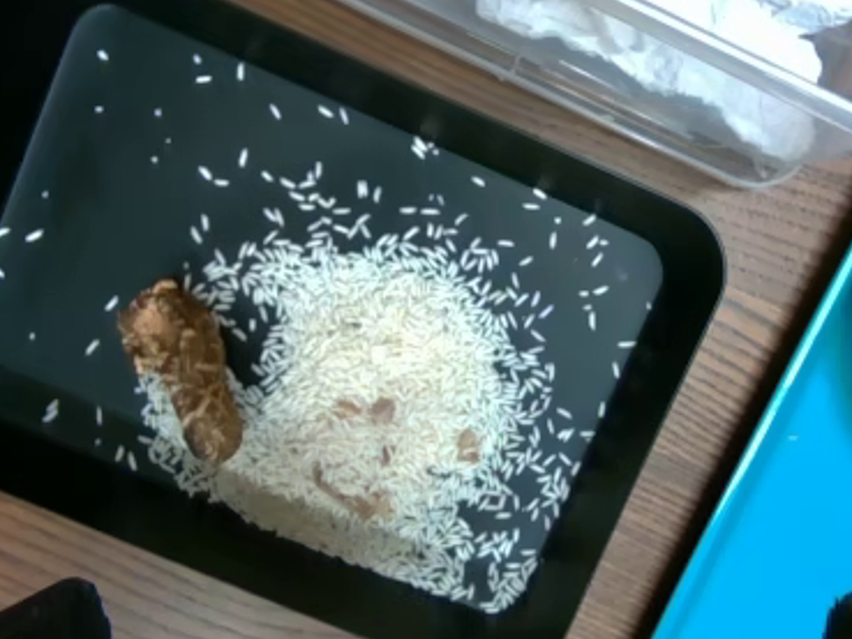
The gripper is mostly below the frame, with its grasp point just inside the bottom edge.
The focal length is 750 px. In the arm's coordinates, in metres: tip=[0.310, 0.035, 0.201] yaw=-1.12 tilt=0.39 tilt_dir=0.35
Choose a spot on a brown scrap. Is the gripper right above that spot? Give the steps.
Brown scrap: at (167, 324)
Going straight down, the gripper lands at: (445, 407)
Gap right in the picture ≈ -0.100 m
Gap up in the picture ≈ 0.032 m
Picture right, in the arm's axes = (cos(yaw), sin(yaw)) = (cos(-1.12), sin(-1.12)) = (0.436, -0.900)
Picture up, in the arm's axes = (-sin(yaw), cos(yaw)) = (0.900, 0.436)
Move = gap right × picture right + gap up × picture up = -0.100 × (0.436, -0.900) + 0.032 × (0.900, 0.436) = (-0.015, 0.104) m
New position = tip + move = (0.310, 0.035) + (-0.015, 0.104) = (0.295, 0.139) m
Distance to move = √((-0.015)² + 0.104²) = 0.105 m
Lined up (within 0.02 m)? 0.105 ≥ 0.02, so no
